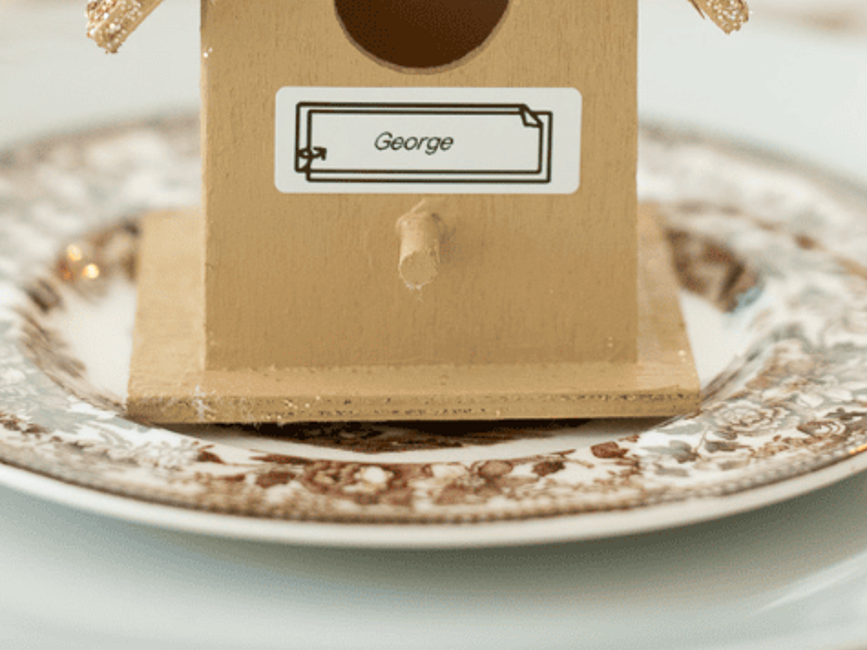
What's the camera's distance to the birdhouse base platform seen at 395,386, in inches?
17.5 inches

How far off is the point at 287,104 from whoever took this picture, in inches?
17.7 inches

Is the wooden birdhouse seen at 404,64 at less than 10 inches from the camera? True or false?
false

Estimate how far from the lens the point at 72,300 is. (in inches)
18.5 inches

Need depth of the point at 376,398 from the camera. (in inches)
17.3 inches

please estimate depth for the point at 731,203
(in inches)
19.6 inches

